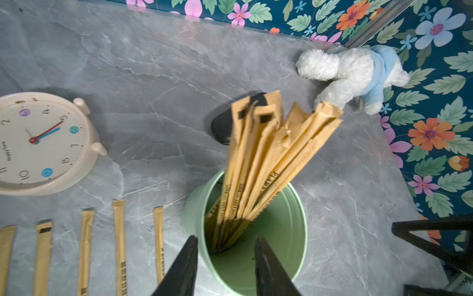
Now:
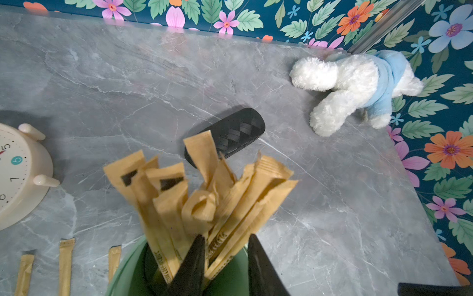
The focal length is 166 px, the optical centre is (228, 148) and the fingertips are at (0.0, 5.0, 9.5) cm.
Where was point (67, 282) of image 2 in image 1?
[122, 233]
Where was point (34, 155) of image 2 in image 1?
[89, 125]
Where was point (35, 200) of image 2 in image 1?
[89, 165]
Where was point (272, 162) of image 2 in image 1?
[329, 106]
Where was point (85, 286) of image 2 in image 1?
[136, 238]
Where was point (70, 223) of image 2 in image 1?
[119, 186]
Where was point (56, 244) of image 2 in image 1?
[109, 204]
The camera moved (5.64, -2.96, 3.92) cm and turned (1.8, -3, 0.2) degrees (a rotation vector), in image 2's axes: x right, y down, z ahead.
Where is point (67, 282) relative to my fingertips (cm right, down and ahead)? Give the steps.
Same point in image 1: (122, 233)
Lens distortion: small
Without the rotation = (122, 233) rotated by (-1.8, 3, -0.2) degrees = (133, 237)
Shift in x = 133 − 67 = 66 px
Pixels from centre = 133 − 228 = -95 px
Depth = (focal length × move right − pixels from centre × move ahead) / shift = (166 × 5.64 − (-95) × 3.92) / 66 = (936.24 − (-372.4)) / 66 = 1308.64 / 66 = 19.8 cm
Right of the camera ≈ -19.4 cm
Down from the camera ≈ 15.1 cm
From the fingertips = (right, down, depth) − fingertips = (-19.4, 15.1, 19.8) − (0.0, 5.0, 9.5) = (-19.4, 10.1, 10.3) cm
If I closed now, would that point be between the fingertips? no
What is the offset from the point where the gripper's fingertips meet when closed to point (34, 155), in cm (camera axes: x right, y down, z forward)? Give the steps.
Same point in image 1: (89, 125)
Lens distortion: small
Without the rotation = (89, 125) rotated by (-1.8, 3, -0.2) degrees = (104, 132)
Shift in x = 104 − 34 = 70 px
Pixels from centre = 104 − 228 = -124 px
Depth = (focal length × move right − pixels from centre × move ahead) / shift = (166 × 5.64 − (-124) × 3.92) / 70 = (936.24 − (-486.08)) / 70 = 1422.32 / 70 = 20.3 cm
Right of the camera ≈ -23.9 cm
Down from the camera ≈ 0.8 cm
From the fingertips = (right, down, depth) − fingertips = (-23.9, 0.8, 20.3) − (0.0, 5.0, 9.5) = (-23.9, -4.2, 10.8) cm
If I closed now, would that point be between the fingertips? no
